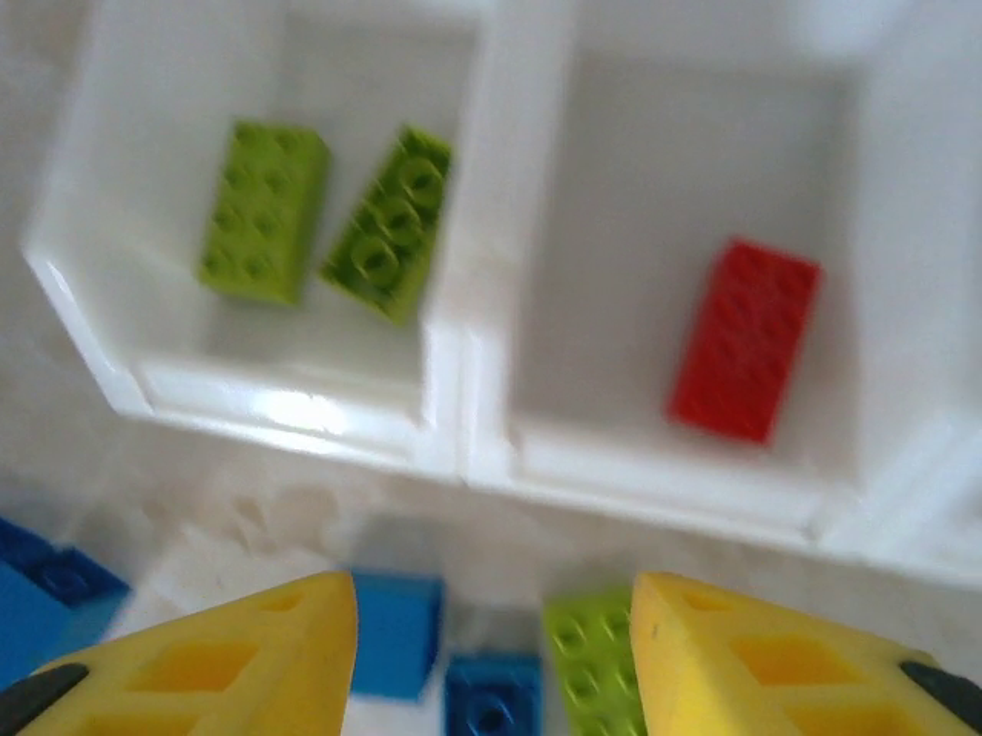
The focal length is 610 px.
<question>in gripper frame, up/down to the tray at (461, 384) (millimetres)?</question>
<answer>up by 1 mm</answer>
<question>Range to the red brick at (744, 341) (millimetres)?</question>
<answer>197 mm</answer>
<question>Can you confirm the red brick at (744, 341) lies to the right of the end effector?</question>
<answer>yes</answer>
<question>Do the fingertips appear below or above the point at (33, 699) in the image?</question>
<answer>above</answer>
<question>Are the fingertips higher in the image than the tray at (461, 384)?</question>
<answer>no</answer>
